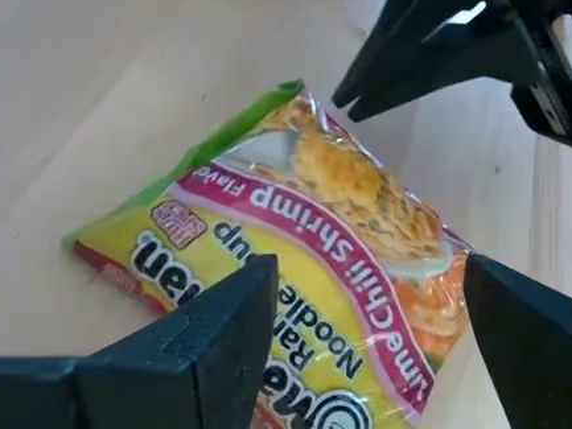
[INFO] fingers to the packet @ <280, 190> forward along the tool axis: 2 inches
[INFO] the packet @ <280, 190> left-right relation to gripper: left
